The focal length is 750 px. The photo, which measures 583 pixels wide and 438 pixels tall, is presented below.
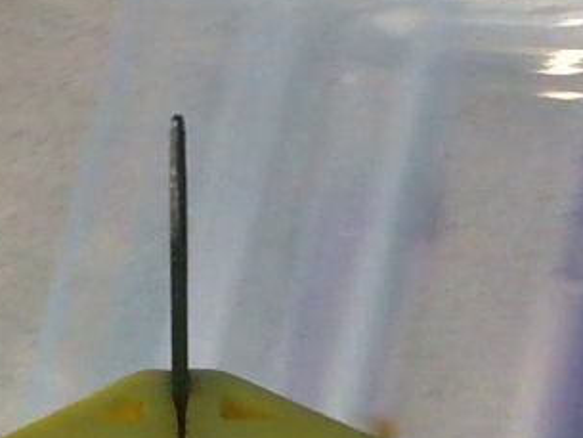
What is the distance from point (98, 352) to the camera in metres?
0.43

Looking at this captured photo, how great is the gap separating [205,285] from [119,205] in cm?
8.8

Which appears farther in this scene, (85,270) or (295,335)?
(85,270)

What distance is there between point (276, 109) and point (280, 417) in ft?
1.00

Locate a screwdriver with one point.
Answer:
[176, 241]

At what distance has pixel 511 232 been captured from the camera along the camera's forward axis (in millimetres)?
298

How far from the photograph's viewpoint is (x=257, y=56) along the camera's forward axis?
389 mm

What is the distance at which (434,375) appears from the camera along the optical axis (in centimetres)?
31.0

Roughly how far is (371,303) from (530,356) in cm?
6.7

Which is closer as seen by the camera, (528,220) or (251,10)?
(528,220)

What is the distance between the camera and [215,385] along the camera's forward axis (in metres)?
0.09

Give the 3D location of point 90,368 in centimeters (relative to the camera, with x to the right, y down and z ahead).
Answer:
(-11.8, 8.8, 43.9)

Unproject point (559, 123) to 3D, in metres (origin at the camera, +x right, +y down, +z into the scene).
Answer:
(0.097, -0.036, 0.292)

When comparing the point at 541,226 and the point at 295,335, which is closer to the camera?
the point at 541,226

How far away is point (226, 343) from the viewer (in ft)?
1.24

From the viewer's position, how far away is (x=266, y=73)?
38.3 centimetres

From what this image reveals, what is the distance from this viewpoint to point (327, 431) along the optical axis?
0.255ft

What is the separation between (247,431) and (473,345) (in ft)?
0.78
